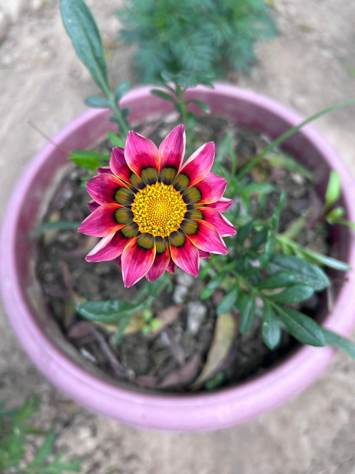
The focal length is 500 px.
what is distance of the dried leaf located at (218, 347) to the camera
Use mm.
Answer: About 330 mm.
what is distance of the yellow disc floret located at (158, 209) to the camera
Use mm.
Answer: About 235 mm.
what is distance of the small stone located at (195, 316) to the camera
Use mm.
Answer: About 342 mm.
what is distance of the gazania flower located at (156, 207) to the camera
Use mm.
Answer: About 235 mm.
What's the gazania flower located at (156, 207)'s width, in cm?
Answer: The gazania flower located at (156, 207): about 7.5 cm.
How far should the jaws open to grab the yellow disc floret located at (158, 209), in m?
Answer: It measures about 0.025 m.
